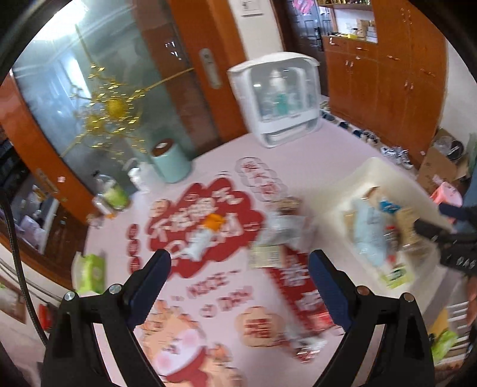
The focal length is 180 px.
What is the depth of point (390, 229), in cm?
26.3
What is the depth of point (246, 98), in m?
0.475
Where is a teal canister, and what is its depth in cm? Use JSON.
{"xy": [171, 161], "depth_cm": 55.8}
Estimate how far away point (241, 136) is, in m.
0.699
